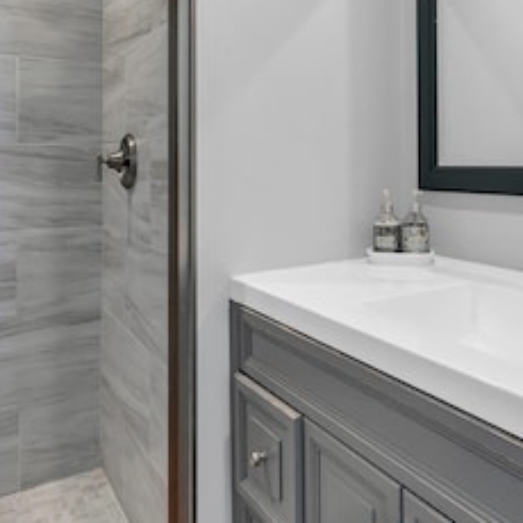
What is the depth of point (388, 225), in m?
1.509
